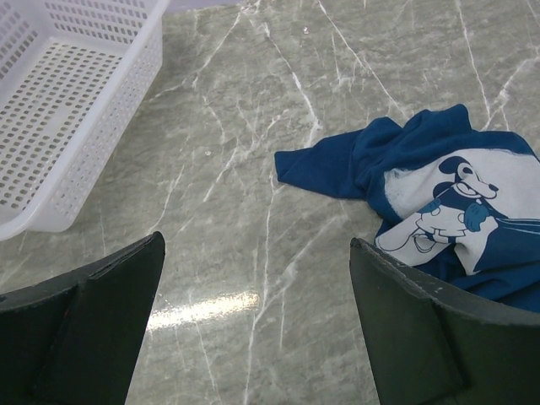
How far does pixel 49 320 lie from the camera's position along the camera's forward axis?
7.4 cm

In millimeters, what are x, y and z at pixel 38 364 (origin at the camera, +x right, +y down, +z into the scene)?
(-50, 34, 70)

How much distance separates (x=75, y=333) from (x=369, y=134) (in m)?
0.36

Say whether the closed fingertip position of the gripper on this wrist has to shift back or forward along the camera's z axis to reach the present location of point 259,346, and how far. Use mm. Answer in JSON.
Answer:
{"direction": "forward", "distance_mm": 182}

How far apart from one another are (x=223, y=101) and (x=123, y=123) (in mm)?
132

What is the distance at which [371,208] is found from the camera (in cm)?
38.7

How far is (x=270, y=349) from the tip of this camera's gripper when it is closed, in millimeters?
221

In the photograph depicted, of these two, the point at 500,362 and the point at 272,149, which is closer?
the point at 500,362

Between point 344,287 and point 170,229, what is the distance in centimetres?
20.6

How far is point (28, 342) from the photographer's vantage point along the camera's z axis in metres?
0.07

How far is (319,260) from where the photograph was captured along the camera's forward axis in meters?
0.36

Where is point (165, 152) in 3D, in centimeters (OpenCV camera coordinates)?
(-13.2, -6.7, 42.1)

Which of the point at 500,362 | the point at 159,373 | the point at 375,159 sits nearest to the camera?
the point at 500,362

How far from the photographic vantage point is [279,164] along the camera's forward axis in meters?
0.41

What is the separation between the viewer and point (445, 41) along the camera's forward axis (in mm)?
489

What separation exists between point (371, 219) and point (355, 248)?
25.3 cm

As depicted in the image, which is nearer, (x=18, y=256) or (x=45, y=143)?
(x=18, y=256)

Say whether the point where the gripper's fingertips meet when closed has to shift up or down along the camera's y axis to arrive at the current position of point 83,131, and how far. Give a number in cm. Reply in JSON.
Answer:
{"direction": "up", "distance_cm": 8.7}

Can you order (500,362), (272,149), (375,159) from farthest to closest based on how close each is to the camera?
(272,149) → (375,159) → (500,362)

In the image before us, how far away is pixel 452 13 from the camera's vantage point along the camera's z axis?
513mm

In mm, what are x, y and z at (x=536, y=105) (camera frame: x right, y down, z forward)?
(361, -133, 441)

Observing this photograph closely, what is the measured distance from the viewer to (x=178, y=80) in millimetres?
467

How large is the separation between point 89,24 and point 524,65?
62.5cm

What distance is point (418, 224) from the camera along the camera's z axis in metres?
0.29

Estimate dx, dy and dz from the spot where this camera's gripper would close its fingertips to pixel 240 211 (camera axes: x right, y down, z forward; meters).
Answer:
(-0.027, -0.010, 0.239)

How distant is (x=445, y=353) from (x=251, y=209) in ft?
1.07

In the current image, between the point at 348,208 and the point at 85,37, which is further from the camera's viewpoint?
the point at 85,37
